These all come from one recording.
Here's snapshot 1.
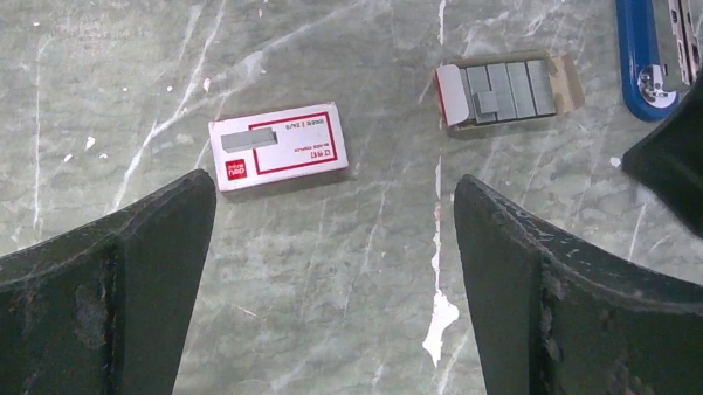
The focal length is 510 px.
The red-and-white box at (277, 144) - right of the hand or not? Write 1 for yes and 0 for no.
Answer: 0
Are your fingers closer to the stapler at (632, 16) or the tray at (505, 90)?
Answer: The tray is nearer.
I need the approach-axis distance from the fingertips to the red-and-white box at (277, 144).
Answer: Still 0.079 meters.
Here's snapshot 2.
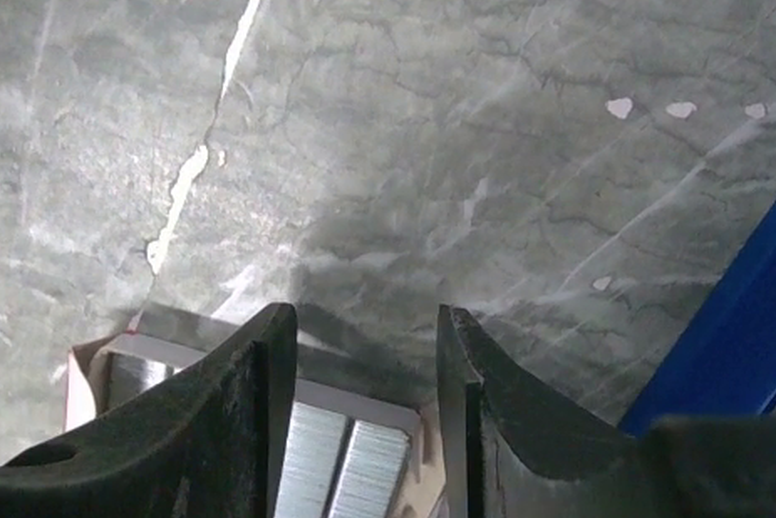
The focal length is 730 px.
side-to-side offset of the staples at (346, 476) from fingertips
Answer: Maybe 0.005 meters to the left.
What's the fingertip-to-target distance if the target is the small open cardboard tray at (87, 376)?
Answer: 0.061 meters in a straight line.
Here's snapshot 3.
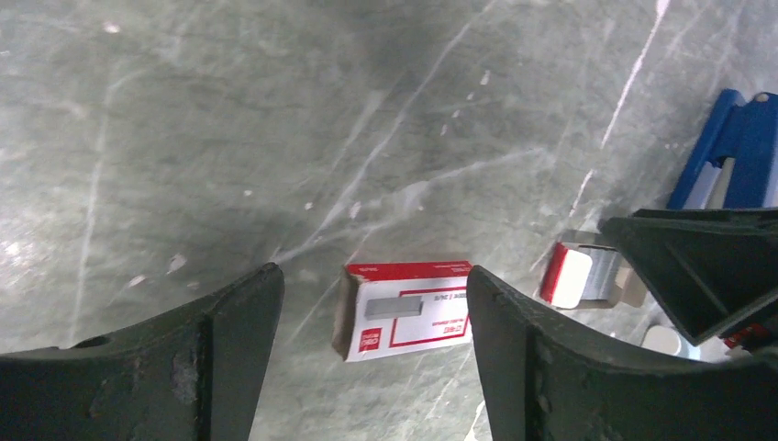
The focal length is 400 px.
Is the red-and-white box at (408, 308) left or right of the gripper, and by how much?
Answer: 0.015 meters to the right to line up with the red-and-white box at (408, 308).
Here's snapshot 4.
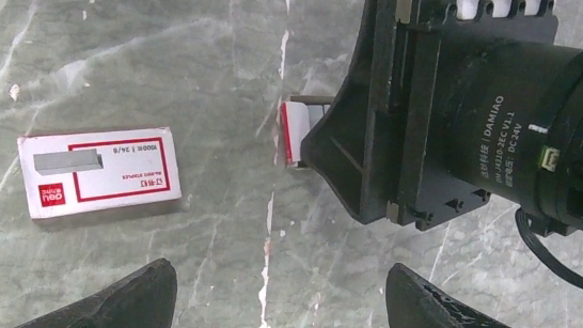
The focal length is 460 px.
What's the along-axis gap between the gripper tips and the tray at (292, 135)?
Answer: Roughly 0.122 meters.
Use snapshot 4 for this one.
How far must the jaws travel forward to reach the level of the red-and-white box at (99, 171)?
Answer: About 0.072 meters along the axis.
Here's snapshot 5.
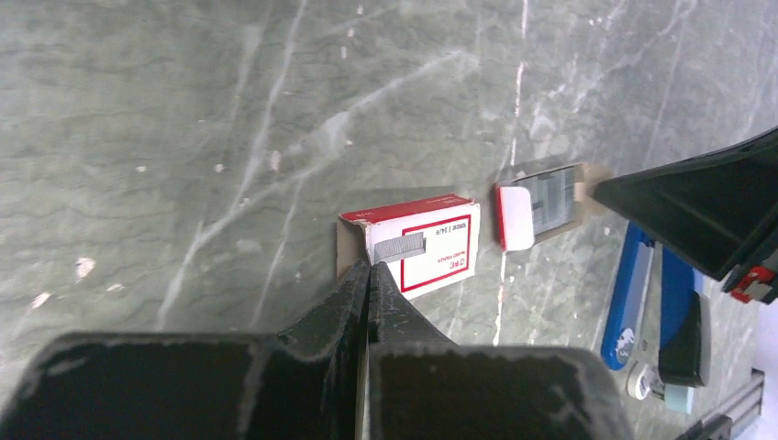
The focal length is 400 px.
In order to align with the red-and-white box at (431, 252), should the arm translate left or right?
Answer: For the red-and-white box at (431, 252), it's right.
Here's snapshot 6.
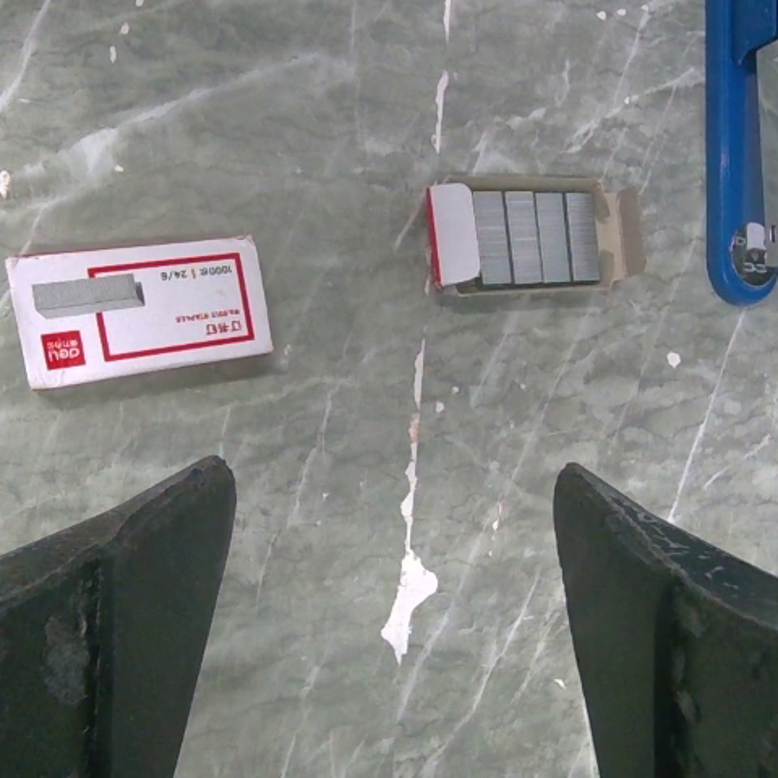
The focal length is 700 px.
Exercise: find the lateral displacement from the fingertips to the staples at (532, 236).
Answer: Best guess: 0.048 meters to the right.
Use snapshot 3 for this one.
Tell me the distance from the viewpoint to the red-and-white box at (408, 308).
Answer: It's roughly 0.170 meters from the lens.
